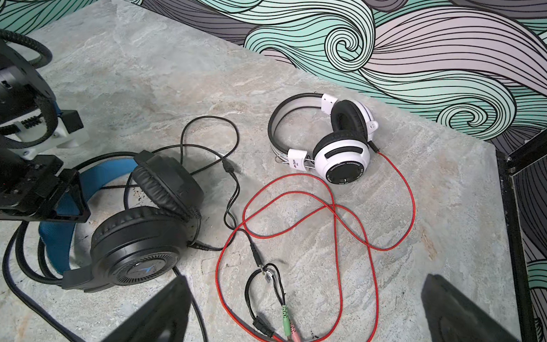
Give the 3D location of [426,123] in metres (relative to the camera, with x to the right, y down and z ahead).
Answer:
(0.374, -0.108, 0.524)

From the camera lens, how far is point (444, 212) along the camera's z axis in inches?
16.33

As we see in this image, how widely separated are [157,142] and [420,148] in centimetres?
54.5

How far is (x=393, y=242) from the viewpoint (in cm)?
38.8

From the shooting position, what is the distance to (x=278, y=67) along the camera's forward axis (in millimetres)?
605

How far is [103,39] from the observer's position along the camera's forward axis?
622 mm

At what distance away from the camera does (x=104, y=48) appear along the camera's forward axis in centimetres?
60.7

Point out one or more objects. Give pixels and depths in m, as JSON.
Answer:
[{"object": "white headset", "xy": [342, 162], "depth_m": 0.369}, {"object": "tabletop", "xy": [178, 66], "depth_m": 0.587}, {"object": "black headset", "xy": [131, 255], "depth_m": 0.281}]

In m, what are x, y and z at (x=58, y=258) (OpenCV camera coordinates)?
(-0.278, 0.106, 0.366)

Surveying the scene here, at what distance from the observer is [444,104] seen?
0.504 metres

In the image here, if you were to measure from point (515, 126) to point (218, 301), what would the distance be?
0.682 meters

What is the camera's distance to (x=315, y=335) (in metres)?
0.331

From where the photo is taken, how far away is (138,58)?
1.953 feet

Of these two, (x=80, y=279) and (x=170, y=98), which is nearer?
(x=80, y=279)

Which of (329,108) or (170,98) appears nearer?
(329,108)

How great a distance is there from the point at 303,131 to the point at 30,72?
1.275 feet

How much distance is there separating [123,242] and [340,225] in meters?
0.300

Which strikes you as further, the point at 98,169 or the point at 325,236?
the point at 98,169
